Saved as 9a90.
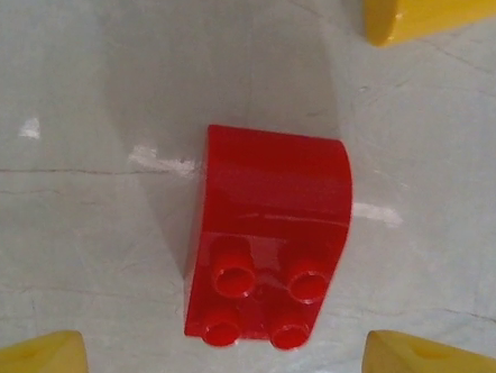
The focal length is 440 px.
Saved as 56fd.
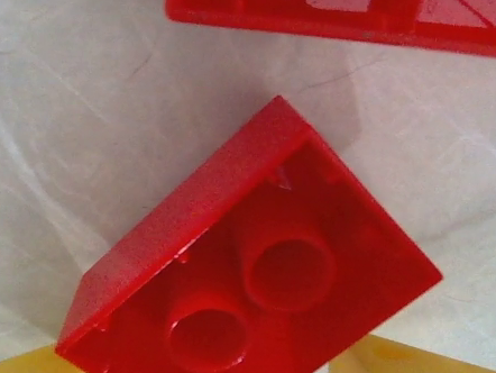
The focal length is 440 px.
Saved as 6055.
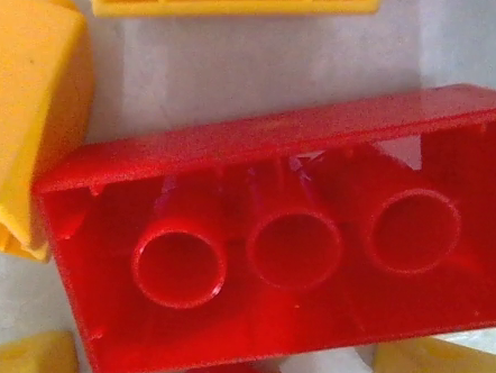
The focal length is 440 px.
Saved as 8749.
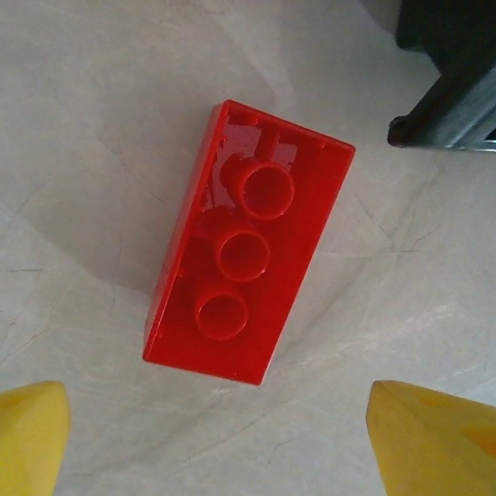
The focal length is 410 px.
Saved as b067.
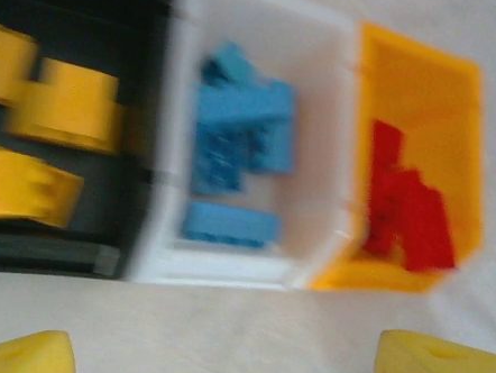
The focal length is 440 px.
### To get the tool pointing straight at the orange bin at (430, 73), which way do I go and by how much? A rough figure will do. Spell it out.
Six inches right, zero inches up.

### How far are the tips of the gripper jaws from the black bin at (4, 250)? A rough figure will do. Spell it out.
Seven inches.

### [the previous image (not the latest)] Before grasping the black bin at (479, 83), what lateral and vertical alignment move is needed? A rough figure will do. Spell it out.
Two inches right, three inches up.

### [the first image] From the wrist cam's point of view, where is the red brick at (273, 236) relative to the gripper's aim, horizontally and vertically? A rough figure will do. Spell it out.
Zero inches right, one inch up.

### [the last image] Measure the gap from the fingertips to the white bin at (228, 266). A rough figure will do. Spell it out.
Seven inches.

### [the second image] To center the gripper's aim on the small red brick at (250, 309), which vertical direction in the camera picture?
Up.

